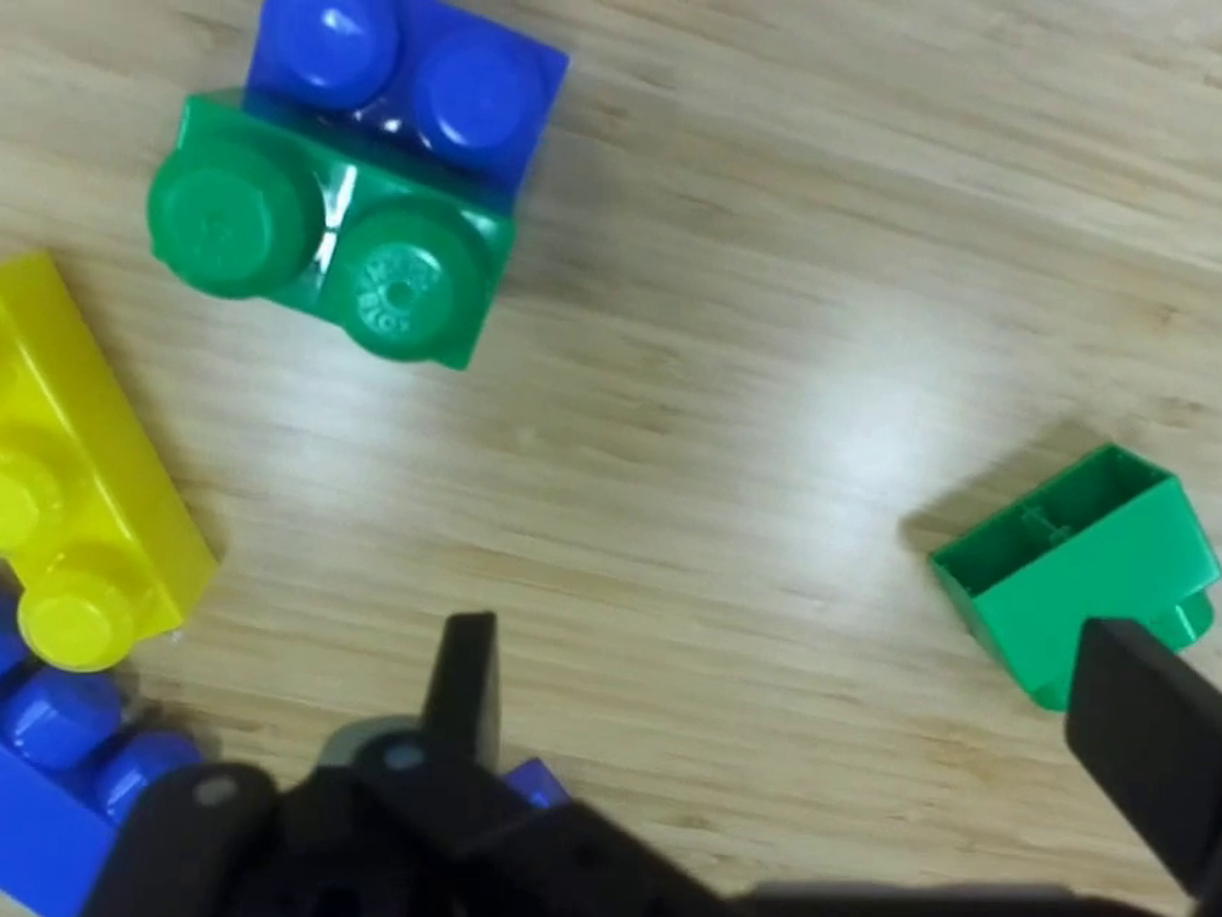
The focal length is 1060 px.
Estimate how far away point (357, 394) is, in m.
0.29
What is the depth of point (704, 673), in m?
0.33
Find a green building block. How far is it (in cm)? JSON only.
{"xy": [1092, 550], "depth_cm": 28.7}
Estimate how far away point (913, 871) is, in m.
0.37
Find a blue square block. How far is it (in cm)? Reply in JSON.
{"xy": [412, 70], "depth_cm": 20.9}
